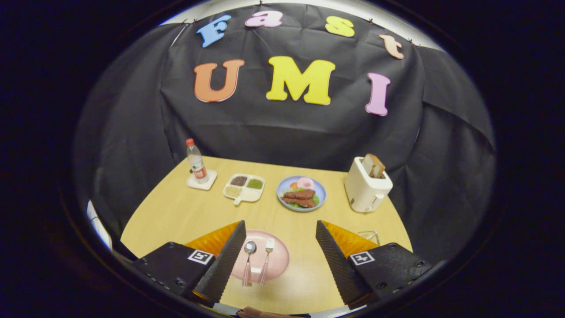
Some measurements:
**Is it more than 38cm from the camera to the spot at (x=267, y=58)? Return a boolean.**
True

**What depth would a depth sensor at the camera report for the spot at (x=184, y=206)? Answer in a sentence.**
The camera is 42.6cm from the spot at (x=184, y=206).

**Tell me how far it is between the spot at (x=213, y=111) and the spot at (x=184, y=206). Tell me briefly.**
60.3cm or so.

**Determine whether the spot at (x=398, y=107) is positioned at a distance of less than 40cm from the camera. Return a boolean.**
False

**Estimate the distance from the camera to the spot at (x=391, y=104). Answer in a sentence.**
The camera is 62.8cm from the spot at (x=391, y=104).

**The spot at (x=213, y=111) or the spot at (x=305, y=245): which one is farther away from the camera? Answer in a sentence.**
The more distant is the spot at (x=213, y=111).

